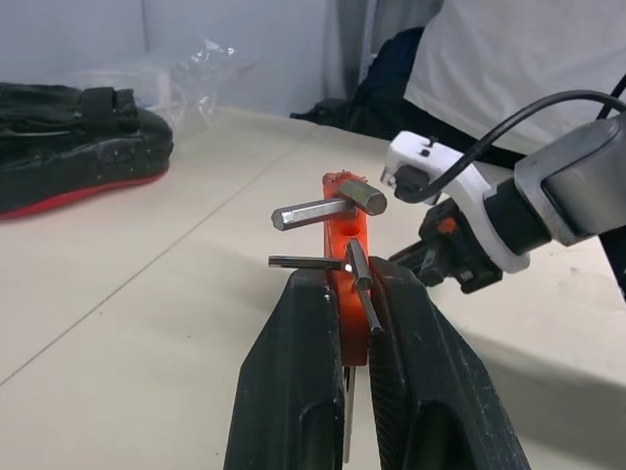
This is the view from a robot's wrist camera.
Q: How far into the scene is the hex key holder at (347, 247), counting from the camera (centimetres)?
A: 9.6
Q: In this picture, how far from the camera is the point at (184, 155) (centimetres)?
A: 55.5
Q: Does the point at (424, 41) or the point at (179, 232) sit farther from the camera?
A: point at (424, 41)
Q: Which object, the point at (590, 35) or the point at (348, 335), has more distance to the camera?
A: point at (590, 35)
Q: Depth-wise, which is further back, the point at (463, 172) or the point at (125, 172)?
A: point at (125, 172)
